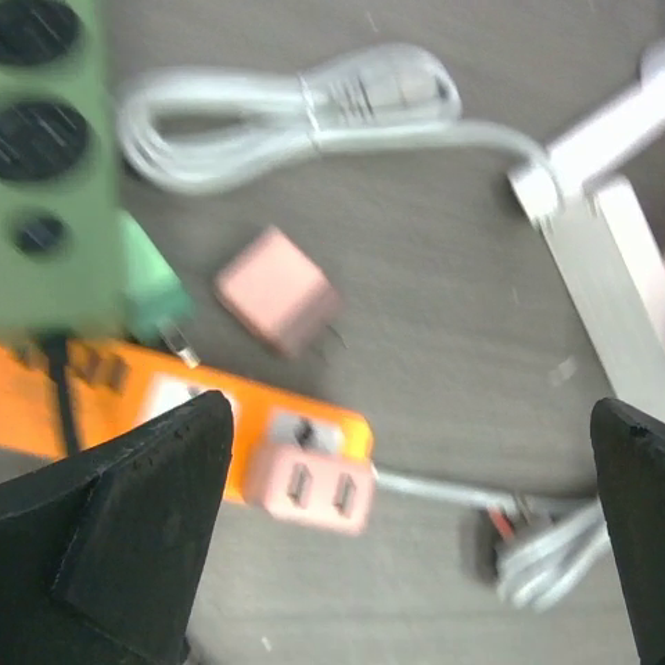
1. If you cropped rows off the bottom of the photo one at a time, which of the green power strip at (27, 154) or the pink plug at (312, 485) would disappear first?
The pink plug
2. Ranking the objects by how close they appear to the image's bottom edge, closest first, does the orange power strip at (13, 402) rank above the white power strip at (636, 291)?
Yes
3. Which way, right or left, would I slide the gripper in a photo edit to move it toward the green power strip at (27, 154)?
Left
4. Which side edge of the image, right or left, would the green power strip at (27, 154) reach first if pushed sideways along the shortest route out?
Left
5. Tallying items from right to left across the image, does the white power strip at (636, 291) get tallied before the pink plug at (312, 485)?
Yes
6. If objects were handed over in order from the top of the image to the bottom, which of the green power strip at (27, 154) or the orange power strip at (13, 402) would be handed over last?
The orange power strip
